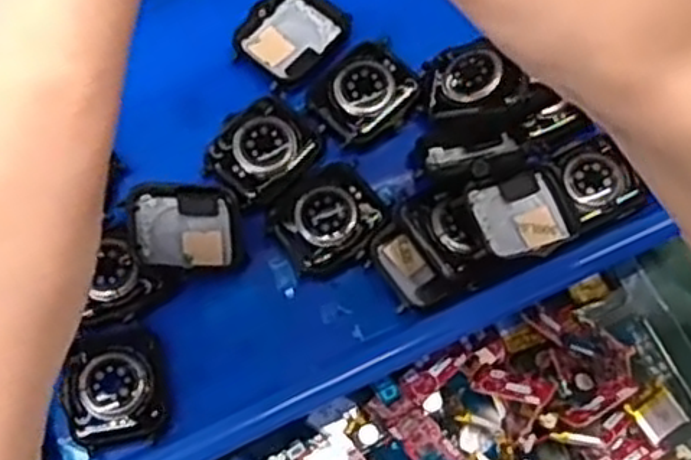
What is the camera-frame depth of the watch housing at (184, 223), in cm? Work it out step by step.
Edge pixels: (130, 228), (239, 228)
True size parallel to the image plane ≈ 4.2 cm
Apparent size = 239 - 130 = 109 px
Focal length ≈ 890 px
Distance = focal length · true size / apparent size = 890 · 4.2 / 109 = 34.3 cm
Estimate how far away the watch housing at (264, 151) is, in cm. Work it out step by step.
Edge pixels: (298, 112), (228, 189)
True size parallel to the image plane ≈ 4.1 cm
Apparent size = √((298 - 228)² + (189 - 112)²) = 104 px
Distance = focal length · true size / apparent size = 890 · 4.1 / 104 = 35.1 cm
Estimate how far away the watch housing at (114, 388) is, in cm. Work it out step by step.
Edge pixels: (114, 327), (114, 446)
True size parallel to the image plane ≈ 4.4 cm
Apparent size = 446 - 327 = 119 px
Distance = focal length · true size / apparent size = 890 · 4.4 / 119 = 32.9 cm
